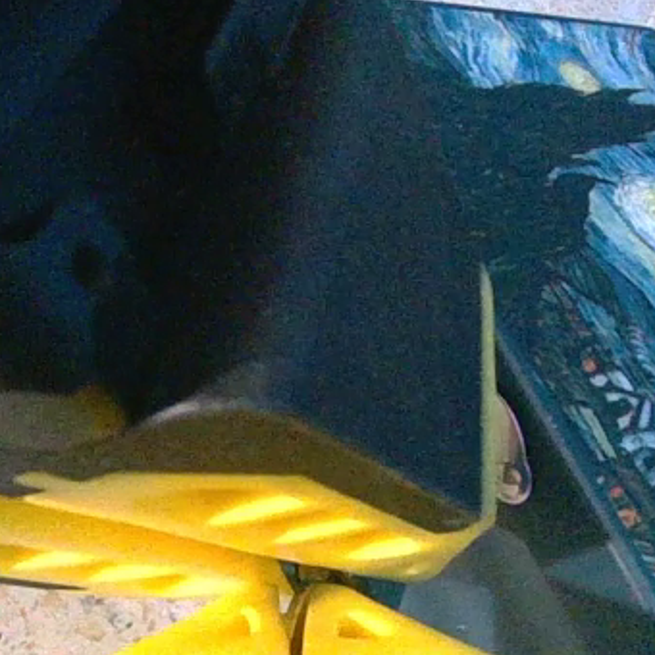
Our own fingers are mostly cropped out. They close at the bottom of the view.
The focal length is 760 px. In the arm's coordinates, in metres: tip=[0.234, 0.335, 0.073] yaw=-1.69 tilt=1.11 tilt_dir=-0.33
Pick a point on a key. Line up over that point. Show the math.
Key: pixel (291, 588)
Going straight down, the gripper lands at: (301, 630)
Error right in the picture ~ -0.004 m
Error up in the picture ~ 0.003 m
Picture right, in the arm's axes = (cos(yaw), sin(yaw)) = (cos(-1.69), sin(-1.69)) = (-0.119, -0.993)
Picture up, in the arm's axes = (-sin(yaw), cos(yaw)) = (0.993, -0.119)
Move = error right * picture right + error up * picture up = -0.004 * (-0.119, -0.993) + 0.003 * (0.993, -0.119) = (0.003, 0.004) m
Goal = tip + move = (0.234, 0.335) + (0.003, 0.004) = (0.237, 0.339) m
Length of the move = sqrt(0.003**2 + 0.004**2) = 0.005 m
Lined up before moving (within 0.02 m)? 0.005 < 0.02, so yes
